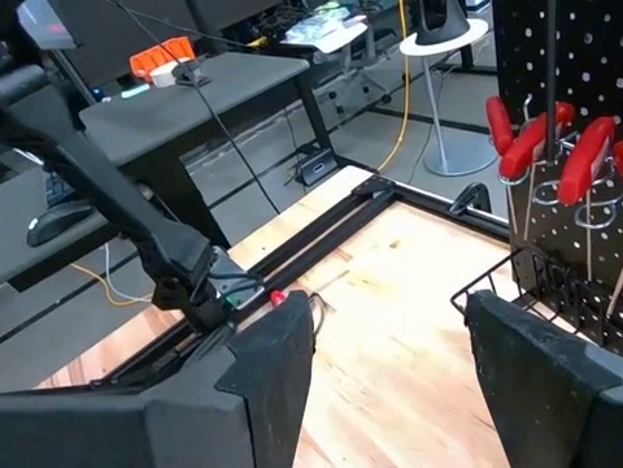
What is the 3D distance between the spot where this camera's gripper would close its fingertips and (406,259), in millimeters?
521

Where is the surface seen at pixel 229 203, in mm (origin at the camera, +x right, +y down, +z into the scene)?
(-520, -196, 2767)

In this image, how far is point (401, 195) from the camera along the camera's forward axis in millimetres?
725

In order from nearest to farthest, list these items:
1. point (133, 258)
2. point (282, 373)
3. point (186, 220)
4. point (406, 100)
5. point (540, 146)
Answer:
point (282, 373) < point (540, 146) < point (186, 220) < point (133, 258) < point (406, 100)

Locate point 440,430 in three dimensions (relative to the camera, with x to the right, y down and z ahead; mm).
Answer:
(130, 197, 407)

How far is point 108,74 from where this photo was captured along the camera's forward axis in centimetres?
297.8

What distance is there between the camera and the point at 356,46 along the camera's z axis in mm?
3087

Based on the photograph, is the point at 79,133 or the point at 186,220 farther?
the point at 186,220

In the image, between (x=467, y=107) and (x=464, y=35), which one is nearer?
(x=464, y=35)

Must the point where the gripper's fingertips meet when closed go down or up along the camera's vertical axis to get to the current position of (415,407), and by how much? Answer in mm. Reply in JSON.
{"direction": "down", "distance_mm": 165}

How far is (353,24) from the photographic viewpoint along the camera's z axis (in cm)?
208.4

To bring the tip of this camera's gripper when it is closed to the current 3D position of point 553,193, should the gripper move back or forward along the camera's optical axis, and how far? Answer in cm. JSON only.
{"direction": "forward", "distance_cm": 22.7}

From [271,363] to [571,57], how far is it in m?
0.285

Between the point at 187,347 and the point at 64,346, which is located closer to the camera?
the point at 187,347

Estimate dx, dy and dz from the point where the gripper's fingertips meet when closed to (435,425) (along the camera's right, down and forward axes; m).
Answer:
(0.105, 0.176, 0.306)

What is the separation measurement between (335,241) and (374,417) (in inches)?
12.39

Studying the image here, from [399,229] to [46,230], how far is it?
0.650 m

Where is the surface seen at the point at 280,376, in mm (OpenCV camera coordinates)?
(-5, 25, 74)

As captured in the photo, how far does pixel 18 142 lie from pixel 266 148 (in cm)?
283.8

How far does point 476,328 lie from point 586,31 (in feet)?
0.779

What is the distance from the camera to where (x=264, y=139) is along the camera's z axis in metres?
3.421

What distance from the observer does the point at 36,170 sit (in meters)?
1.214

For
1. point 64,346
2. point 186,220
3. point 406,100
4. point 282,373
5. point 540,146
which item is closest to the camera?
point 282,373

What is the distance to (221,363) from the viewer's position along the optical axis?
0.225 ft

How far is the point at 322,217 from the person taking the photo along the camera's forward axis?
746mm

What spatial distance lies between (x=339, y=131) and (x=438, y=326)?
272.9 cm

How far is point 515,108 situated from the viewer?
31.2 cm
